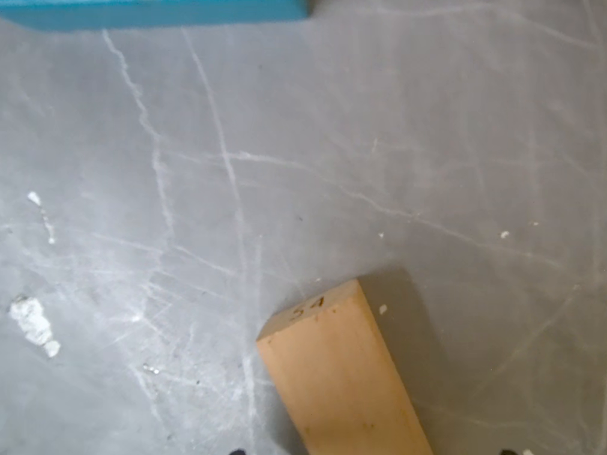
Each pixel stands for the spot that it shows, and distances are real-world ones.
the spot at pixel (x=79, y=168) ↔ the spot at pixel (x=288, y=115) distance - 5.1 centimetres
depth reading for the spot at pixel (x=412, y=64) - 9.2 centimetres
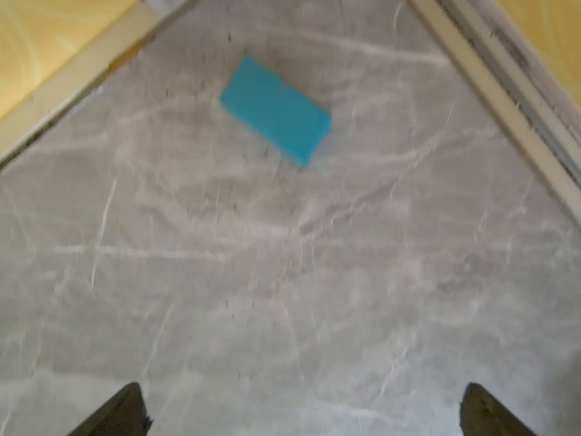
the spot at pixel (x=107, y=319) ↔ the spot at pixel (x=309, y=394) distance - 13.3 centimetres
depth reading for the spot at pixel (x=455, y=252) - 18.8 centimetres
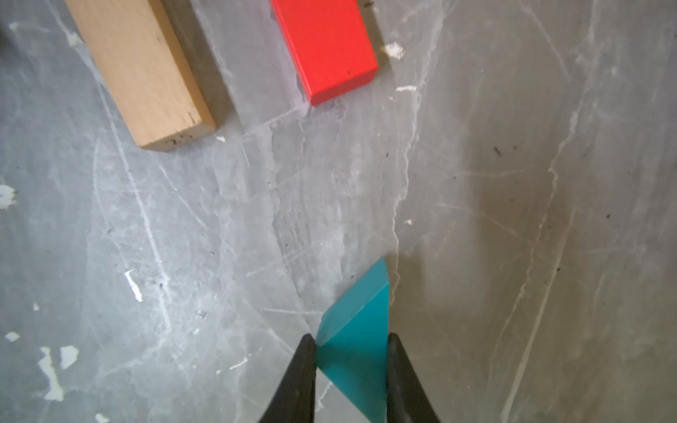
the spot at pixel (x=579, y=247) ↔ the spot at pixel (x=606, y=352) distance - 7.1 centimetres
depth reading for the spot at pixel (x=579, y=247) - 13.6 centimetres
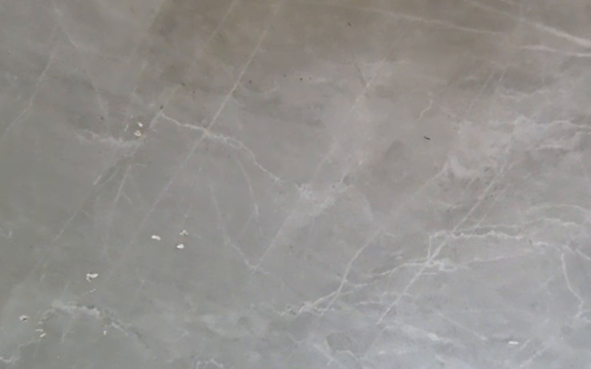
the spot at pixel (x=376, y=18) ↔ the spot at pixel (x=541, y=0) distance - 4.9 centimetres
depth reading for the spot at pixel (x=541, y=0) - 13.5 centimetres
